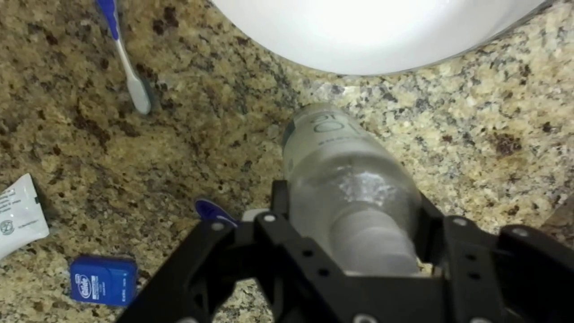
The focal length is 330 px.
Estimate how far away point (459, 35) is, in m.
0.237
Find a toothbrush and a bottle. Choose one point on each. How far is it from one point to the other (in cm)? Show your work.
Toothbrush: pixel (136, 85), depth ≈ 22.1 cm
Bottle: pixel (353, 192), depth ≈ 12.5 cm
Offset in the image plane ≈ 14.1 cm
Depth offset = 22.1 - 12.5 = 9.6 cm
Straight-line distance = sqrt(offset in the image plane^2 + depth offset^2) = sqrt(14.1^2 + 9.6^2) = 17.1 cm
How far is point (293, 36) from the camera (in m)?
0.232
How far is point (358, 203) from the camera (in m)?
0.123
